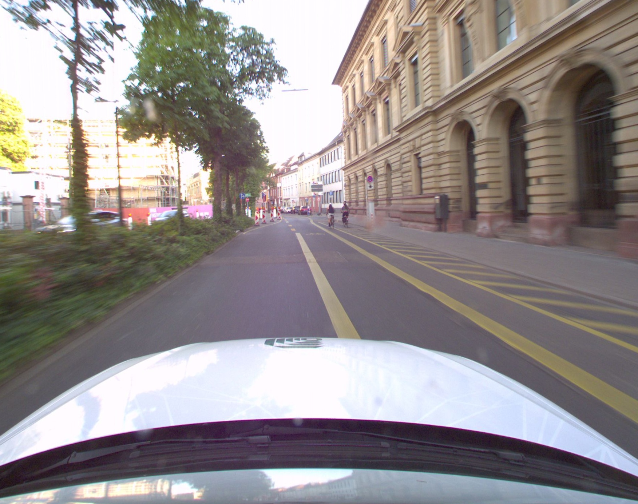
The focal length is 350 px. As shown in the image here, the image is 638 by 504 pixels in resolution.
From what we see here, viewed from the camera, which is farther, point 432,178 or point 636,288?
point 432,178

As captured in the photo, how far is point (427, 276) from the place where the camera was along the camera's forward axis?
24.9 ft

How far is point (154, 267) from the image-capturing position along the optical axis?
7280 mm

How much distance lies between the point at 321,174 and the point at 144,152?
32809 mm

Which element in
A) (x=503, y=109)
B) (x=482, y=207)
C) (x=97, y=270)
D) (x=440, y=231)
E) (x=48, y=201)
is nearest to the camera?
(x=97, y=270)

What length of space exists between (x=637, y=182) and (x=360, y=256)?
6.38 metres

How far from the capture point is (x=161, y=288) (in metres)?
6.54

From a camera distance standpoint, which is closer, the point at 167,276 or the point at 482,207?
the point at 167,276

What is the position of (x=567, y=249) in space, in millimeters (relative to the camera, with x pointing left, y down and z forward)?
(-6370, -127, 9805)

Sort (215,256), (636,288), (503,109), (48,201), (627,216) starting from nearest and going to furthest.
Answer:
(636,288) → (627,216) → (215,256) → (503,109) → (48,201)

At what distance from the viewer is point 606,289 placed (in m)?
6.45

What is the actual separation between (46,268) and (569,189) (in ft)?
40.4

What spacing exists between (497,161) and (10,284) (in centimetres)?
1405

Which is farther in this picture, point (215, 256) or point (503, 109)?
point (503, 109)

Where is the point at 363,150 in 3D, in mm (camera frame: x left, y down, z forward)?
(-4109, -9419, 32574)

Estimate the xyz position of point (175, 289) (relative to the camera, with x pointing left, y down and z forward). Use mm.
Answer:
(2725, 678, 6585)

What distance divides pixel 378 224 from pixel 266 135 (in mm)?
12301

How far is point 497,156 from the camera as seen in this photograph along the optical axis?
13093 millimetres

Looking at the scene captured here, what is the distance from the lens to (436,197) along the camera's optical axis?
16455 millimetres

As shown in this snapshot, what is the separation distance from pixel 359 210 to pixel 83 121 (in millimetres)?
30830

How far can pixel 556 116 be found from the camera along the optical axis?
1023 cm

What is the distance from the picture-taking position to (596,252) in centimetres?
919

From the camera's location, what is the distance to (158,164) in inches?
2421
